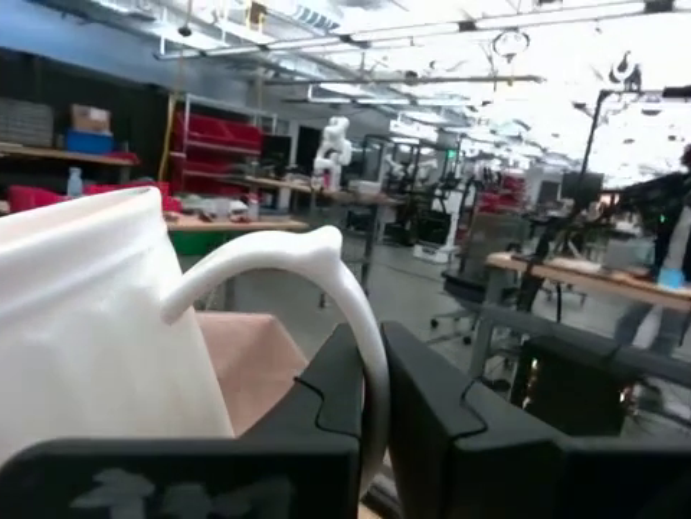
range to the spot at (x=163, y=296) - 9.2 cm
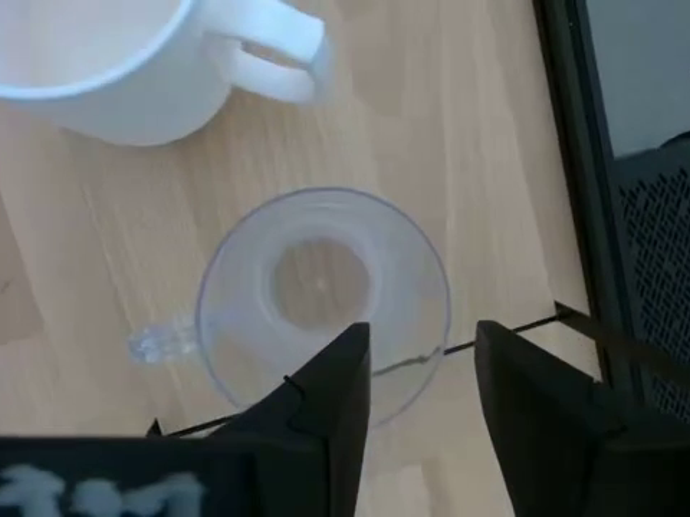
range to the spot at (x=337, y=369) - 7.8 cm
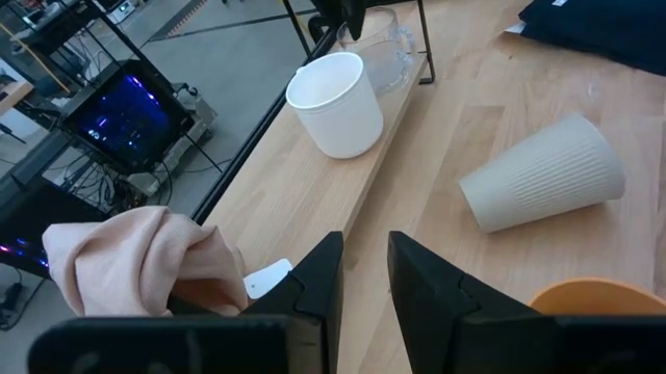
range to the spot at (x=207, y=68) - 316.5 cm
